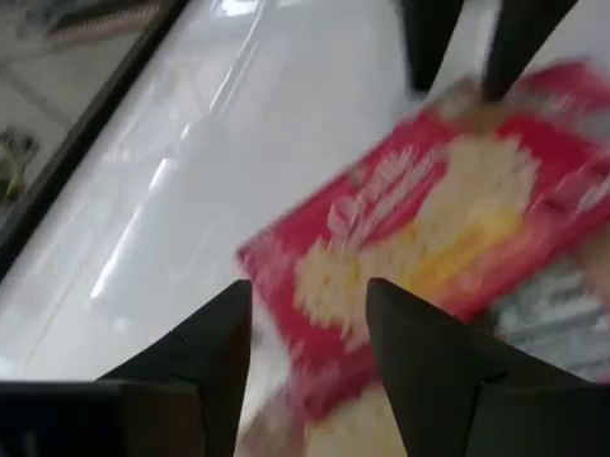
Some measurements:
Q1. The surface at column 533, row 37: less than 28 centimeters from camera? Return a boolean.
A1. True

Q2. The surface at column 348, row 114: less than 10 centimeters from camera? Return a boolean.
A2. False

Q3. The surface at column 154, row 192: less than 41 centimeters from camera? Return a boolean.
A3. True

